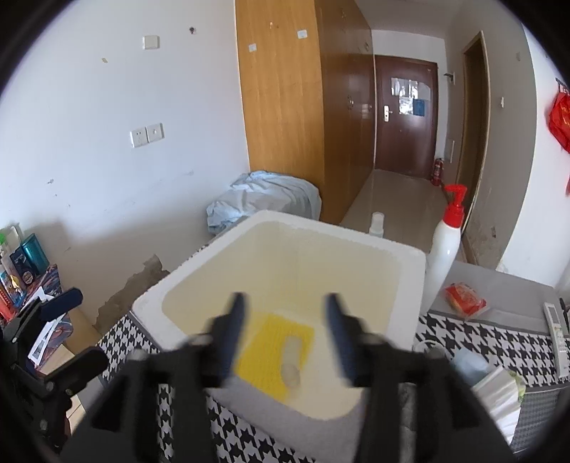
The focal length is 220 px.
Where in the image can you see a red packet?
(465, 299)

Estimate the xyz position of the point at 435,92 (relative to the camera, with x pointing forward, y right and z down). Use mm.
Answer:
(2122, 2284, -2288)

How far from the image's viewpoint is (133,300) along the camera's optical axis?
3.026 feet

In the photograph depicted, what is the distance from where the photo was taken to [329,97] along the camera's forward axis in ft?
3.694

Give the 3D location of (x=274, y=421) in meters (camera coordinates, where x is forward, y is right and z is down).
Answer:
(0.073, -0.005, 0.080)

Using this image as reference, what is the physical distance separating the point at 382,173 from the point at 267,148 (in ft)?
8.260

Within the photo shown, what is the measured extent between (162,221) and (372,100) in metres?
3.106

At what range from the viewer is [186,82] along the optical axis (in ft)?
2.842

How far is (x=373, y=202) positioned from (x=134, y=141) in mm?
2321

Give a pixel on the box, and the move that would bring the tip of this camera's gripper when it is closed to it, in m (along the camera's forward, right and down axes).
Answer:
[200,278], offset (0.035, -0.070, -0.008)

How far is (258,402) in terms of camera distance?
8.1 centimetres

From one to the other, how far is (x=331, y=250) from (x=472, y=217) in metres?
2.043

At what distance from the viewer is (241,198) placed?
128.4cm

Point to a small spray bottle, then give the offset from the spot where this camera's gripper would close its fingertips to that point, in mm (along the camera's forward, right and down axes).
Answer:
(377, 224), offset (162, 129, -61)

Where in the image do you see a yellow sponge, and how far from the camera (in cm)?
(264,353), 23.6 cm

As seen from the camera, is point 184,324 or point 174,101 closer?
point 184,324

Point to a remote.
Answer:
(556, 328)

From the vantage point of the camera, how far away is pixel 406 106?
253.0 centimetres

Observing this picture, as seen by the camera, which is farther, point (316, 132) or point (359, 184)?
point (359, 184)

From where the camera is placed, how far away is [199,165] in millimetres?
1158

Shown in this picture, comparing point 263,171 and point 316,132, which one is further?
point 263,171

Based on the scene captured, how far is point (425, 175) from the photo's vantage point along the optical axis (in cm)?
295.3
